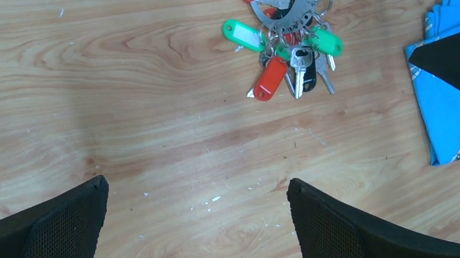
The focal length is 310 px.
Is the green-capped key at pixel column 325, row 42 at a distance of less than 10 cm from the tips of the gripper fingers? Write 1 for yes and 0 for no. 0
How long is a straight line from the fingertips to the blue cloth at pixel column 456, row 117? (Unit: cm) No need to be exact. 41
